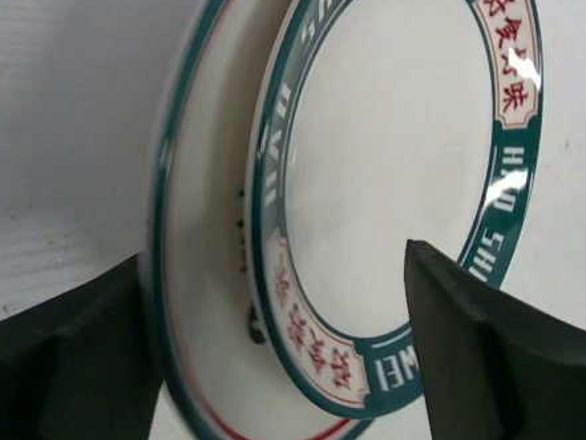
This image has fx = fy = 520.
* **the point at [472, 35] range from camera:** 9.1 inches.
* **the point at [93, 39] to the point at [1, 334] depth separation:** 3.4 inches.
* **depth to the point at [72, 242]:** 7.3 inches.
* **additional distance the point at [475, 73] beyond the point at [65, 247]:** 2.2 inches.
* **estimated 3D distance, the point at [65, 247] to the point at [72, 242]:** 0.1 inches.
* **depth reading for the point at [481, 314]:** 3.5 inches.
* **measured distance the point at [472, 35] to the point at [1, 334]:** 8.7 inches.
